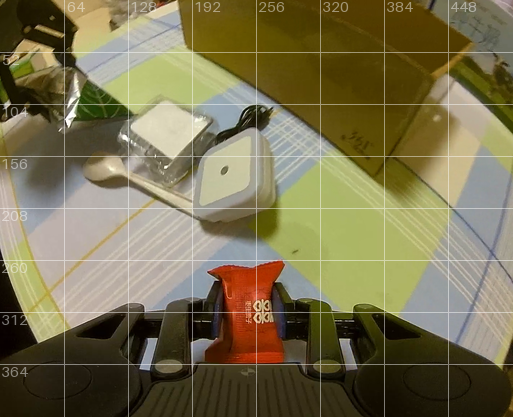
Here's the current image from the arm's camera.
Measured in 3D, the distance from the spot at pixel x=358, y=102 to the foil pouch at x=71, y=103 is 25.3 cm.
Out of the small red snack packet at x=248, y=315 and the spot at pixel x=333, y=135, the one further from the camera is the spot at pixel x=333, y=135.
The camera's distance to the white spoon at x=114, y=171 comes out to 22.2 cm.
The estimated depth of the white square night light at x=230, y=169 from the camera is 19.2 cm.
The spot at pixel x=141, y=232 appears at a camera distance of 21.0 cm.
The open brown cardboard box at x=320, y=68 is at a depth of 20.9 cm.
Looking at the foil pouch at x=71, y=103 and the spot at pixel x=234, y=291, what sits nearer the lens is the spot at pixel x=234, y=291.
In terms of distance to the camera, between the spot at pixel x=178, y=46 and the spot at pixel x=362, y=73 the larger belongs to the spot at pixel x=178, y=46.
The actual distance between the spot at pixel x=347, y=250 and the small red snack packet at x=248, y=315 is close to 12.1 cm.
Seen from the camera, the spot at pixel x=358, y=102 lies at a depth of 20.3 cm.
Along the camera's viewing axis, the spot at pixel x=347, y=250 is 21.3 cm out.
